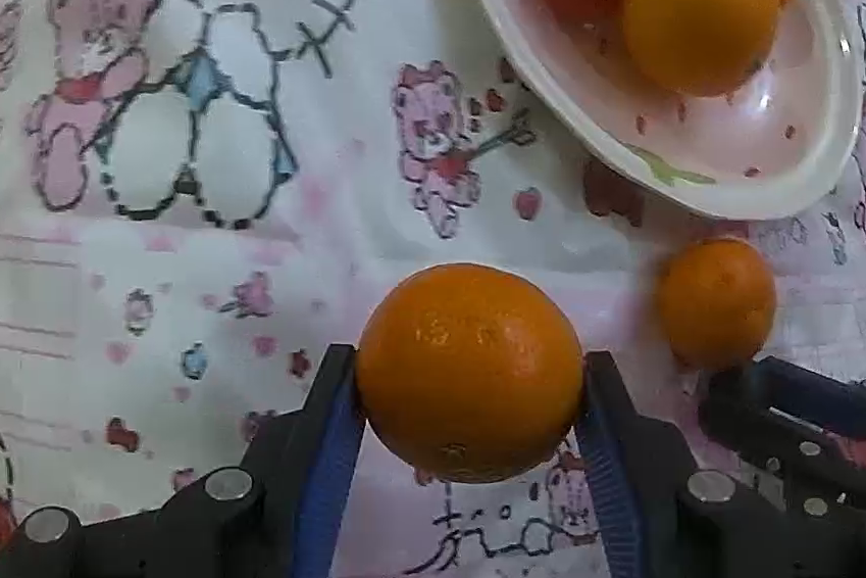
(1) One statement says the plate at 819,166 is right of the image centre; another says it is left. Which should be accepted, the second or the first?
Solution: The first
(2) Reading the photo right to left like a line of Arabic text, do you come to the plate at 819,166 before or after the photo's centre?
Solution: Before
